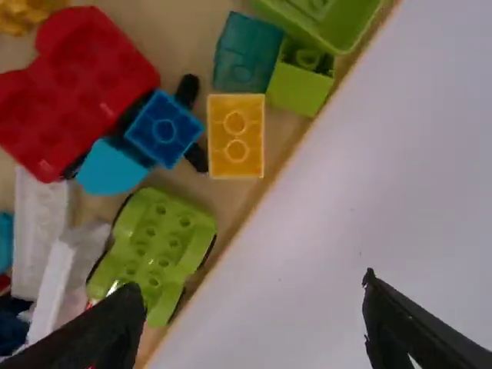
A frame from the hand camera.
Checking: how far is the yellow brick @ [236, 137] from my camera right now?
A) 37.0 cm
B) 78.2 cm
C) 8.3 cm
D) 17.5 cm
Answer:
D
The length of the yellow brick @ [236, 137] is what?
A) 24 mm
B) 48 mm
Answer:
B
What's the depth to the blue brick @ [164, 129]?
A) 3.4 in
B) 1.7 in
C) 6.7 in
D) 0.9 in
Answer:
C
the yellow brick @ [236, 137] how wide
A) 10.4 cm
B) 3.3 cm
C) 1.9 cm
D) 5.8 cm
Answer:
B
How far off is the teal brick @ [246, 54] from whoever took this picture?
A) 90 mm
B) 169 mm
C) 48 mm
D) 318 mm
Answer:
B
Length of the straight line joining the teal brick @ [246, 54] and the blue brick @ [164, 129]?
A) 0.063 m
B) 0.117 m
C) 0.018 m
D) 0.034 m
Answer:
A
